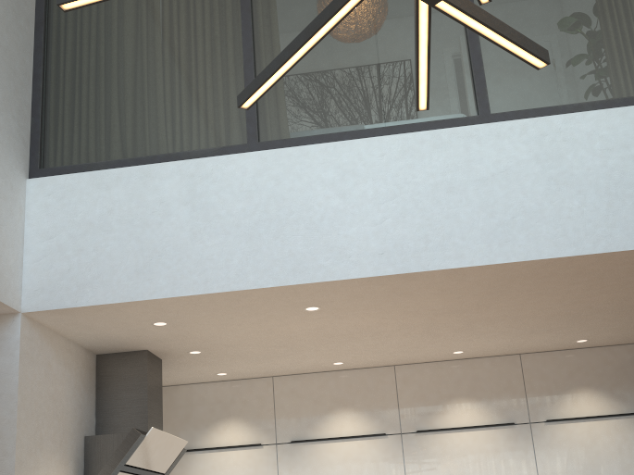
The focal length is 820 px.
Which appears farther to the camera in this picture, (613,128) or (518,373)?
(518,373)

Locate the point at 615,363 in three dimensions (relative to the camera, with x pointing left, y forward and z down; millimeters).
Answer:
(-2010, 5510, 847)

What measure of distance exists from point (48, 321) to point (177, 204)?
0.89 m

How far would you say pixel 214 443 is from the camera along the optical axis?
18.5ft

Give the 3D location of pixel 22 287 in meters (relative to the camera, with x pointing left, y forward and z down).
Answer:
(1.42, 3.94, 0.24)

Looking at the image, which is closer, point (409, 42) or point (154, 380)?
point (409, 42)

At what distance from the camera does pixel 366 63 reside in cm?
418

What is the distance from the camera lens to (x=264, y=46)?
169 inches

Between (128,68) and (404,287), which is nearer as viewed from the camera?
(404,287)

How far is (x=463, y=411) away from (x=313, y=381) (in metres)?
1.05

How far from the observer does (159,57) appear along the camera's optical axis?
4347 millimetres

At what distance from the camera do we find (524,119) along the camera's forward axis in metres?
3.92

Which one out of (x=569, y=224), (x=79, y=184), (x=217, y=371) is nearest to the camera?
(x=569, y=224)

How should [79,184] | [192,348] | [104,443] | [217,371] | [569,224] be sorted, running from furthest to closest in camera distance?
[217,371] → [192,348] → [104,443] → [79,184] → [569,224]

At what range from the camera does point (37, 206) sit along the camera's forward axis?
13.4 ft

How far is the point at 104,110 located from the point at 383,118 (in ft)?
4.74

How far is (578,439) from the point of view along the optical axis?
5.37 meters

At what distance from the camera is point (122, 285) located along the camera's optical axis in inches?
153

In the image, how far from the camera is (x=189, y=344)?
4722 millimetres

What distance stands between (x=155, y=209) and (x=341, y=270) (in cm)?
96

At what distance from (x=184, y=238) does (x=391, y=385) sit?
2300 millimetres

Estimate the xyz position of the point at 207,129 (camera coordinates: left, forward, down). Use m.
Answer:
(0.55, 4.17, -0.54)

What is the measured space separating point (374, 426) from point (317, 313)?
1.61m
